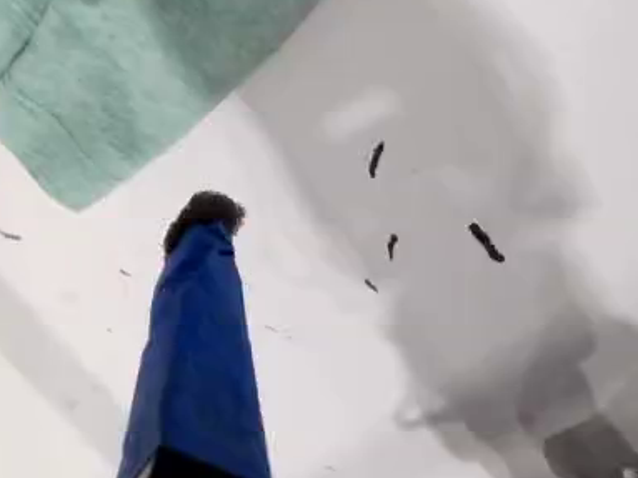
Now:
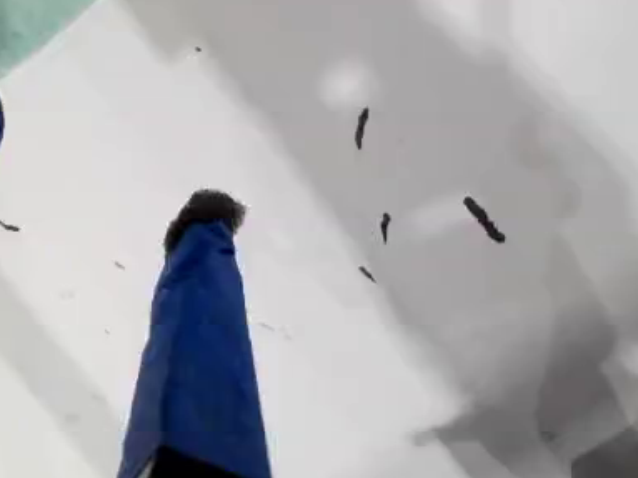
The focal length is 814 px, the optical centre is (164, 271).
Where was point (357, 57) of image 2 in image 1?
[375, 98]
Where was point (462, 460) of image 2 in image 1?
[446, 438]
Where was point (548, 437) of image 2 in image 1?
[526, 420]
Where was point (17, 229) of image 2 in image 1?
[17, 237]
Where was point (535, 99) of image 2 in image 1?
[543, 142]
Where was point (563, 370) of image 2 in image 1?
[545, 367]
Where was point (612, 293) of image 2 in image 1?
[596, 306]
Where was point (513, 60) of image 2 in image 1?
[526, 108]
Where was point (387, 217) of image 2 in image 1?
[394, 237]
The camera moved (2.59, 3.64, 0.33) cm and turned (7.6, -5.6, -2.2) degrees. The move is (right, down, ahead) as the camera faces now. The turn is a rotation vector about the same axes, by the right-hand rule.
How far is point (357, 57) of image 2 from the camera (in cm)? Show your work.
Match in image 1: (375, 98)
Lens distortion: small
With the camera's turn undone = (375, 98) rotated by (-7.6, 5.6, 2.2) degrees = (462, 215)
Parallax in y = 215 - 57 = 158 px
Pixels from centre = 215 - 271 = -56 px
Depth = (focal length * move down - pixels from centre * move ahead) / parallax = (814 * 3.64 - (-56) * 0.33) / 158 = (2962.96 - (-18.48)) / 158 = 2981.44 / 158 = 18.9 cm
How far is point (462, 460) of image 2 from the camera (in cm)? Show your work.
Match in image 1: (446, 438)
Lens distortion: small
With the camera's turn undone = (446, 438) rotated by (-7.6, 5.6, 2.2) degrees = (542, 577)
Parallax in y = 577 - 460 = 117 px
Pixels from centre = 577 - 271 = 306 px
Depth = (focal length * move down - pixels from centre * move ahead) / parallax = (814 * 3.64 - 306 * 0.33) / 117 = (2962.96 - 100.98) / 117 = 2861.98 / 117 = 24.5 cm
